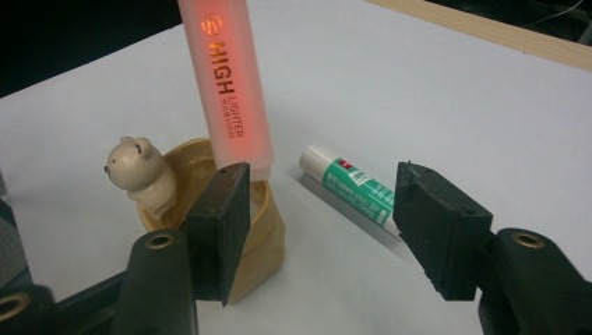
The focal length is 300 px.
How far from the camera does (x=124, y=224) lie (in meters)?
0.240

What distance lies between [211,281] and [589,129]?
0.340m

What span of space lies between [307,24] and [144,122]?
258 millimetres

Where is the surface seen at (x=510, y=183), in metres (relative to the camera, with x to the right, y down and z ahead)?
(0.167, 0.013, 0.234)

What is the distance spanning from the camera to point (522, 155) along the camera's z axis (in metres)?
0.250

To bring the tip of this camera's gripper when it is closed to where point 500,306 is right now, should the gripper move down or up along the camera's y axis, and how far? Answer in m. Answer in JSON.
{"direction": "down", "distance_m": 0.023}

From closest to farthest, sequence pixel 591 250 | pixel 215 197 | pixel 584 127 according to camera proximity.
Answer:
1. pixel 215 197
2. pixel 591 250
3. pixel 584 127

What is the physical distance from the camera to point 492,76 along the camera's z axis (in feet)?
1.049

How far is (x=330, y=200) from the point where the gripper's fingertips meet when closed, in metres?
0.128

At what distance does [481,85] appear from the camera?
31.0cm

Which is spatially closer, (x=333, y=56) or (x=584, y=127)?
(x=584, y=127)

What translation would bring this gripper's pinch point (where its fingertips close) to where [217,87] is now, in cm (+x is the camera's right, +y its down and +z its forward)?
(-3.9, -3.7, 0.4)

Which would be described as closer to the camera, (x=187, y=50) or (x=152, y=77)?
(x=152, y=77)

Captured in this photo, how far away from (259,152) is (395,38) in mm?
350

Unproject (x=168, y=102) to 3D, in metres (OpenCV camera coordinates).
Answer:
(-0.141, -0.071, 0.336)

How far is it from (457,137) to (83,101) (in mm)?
403

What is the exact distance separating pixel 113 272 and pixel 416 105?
0.976 feet

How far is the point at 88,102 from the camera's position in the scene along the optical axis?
1.145 feet

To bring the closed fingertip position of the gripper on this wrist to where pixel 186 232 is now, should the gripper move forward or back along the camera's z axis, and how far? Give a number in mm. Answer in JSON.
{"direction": "back", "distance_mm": 41}

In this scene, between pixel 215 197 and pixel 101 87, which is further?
pixel 101 87

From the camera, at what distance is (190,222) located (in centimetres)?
7.2

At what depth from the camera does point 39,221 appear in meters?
0.249

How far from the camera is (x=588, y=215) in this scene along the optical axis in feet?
0.696

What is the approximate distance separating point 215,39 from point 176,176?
0.311 ft

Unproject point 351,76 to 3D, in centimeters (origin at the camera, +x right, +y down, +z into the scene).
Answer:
(6.2, -10.2, 34.0)

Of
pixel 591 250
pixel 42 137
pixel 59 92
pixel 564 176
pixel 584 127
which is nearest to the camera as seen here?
pixel 591 250

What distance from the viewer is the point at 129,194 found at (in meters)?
0.153
